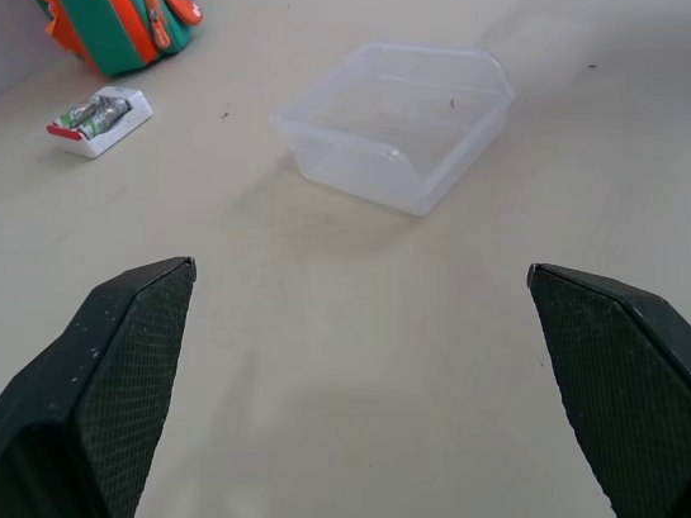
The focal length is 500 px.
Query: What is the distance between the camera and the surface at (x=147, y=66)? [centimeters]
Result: The distance between the lens and the surface at (x=147, y=66) is 49.6 centimeters.
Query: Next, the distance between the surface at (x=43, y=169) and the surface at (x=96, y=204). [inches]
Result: A straight line from the surface at (x=43, y=169) to the surface at (x=96, y=204) would be 3.9 inches long.
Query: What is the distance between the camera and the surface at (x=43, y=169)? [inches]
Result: From where the picture was taken, the surface at (x=43, y=169) is about 15.4 inches away.
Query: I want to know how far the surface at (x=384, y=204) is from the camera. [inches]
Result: Relative to the camera, the surface at (x=384, y=204) sits at a depth of 10.4 inches.
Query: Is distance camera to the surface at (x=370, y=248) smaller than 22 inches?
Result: yes
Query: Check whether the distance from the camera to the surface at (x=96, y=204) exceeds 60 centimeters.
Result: no
